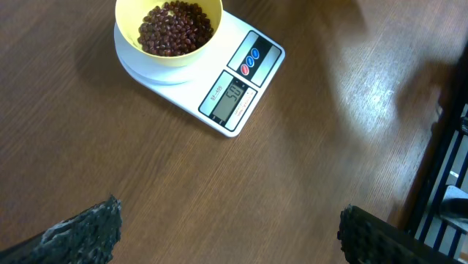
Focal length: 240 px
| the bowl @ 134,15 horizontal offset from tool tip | 12 cm to the left |
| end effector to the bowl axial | 25 cm |
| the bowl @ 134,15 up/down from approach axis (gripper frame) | 7 cm up |
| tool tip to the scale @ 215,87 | 24 cm |
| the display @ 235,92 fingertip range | 24 cm |
